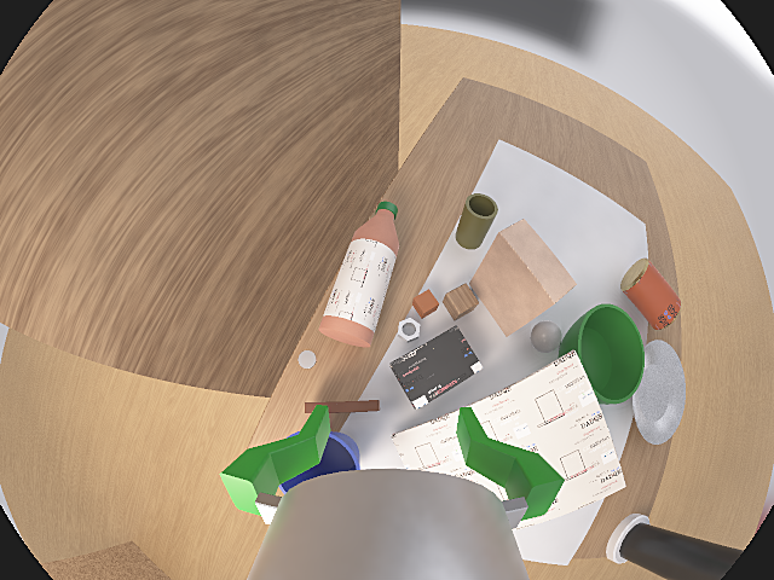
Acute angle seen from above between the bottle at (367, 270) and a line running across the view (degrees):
75
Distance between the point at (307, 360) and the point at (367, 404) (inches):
4
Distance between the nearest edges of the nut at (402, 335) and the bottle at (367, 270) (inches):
1
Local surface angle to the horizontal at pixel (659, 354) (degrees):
26
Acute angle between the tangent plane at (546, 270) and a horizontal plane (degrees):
0
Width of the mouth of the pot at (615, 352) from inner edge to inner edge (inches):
5
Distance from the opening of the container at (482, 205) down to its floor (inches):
3
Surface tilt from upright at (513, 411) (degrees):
58
